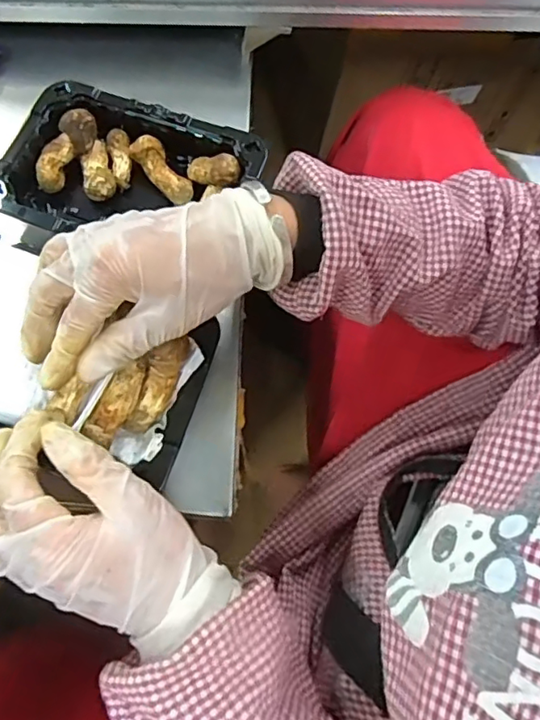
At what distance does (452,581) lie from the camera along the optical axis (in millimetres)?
267

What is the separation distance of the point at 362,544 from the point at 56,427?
22.1 cm

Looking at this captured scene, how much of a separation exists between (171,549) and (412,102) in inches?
15.37

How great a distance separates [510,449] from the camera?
11.47 inches

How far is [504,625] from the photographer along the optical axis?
0.247m

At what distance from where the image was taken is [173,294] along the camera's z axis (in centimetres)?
28.1

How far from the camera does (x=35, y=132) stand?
15.30 inches

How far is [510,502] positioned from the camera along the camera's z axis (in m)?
0.275

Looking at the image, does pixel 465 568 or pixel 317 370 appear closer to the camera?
pixel 465 568

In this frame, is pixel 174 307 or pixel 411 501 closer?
pixel 174 307

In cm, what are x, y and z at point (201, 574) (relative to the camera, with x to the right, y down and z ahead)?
(-3.7, 10.4, 30.5)

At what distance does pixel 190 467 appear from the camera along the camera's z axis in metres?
0.379

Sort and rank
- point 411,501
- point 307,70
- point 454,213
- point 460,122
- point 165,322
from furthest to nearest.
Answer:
point 307,70 → point 460,122 → point 411,501 → point 454,213 → point 165,322

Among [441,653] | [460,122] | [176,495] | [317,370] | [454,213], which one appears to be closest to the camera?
[441,653]

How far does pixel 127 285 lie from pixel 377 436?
235 mm

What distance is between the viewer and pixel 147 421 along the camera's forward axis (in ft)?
1.126

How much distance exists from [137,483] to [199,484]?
0.274 feet

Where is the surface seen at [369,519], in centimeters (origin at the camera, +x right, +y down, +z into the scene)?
(6.2, 10.1, 41.5)

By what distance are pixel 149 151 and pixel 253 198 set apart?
155 millimetres

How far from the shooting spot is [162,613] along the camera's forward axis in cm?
28.9

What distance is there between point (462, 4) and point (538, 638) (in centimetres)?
42.1

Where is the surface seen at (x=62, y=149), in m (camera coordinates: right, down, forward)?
(-0.159, -0.160, 0.394)
